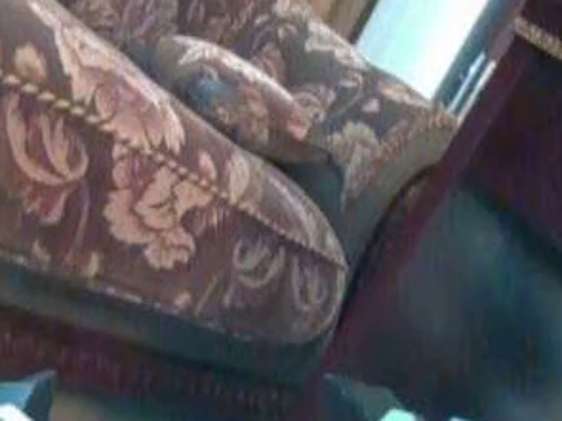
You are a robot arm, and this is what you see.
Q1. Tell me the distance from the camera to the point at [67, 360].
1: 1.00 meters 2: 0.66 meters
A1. 1

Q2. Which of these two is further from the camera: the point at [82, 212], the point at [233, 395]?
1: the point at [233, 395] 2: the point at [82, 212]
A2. 1

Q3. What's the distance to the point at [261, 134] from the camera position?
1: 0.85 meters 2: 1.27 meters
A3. 2

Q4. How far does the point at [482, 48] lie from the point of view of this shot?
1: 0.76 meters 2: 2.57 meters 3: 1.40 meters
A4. 2

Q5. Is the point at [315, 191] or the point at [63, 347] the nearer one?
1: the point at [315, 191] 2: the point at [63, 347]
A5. 2

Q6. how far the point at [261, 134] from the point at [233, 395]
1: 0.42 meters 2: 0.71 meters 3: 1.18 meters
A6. 1

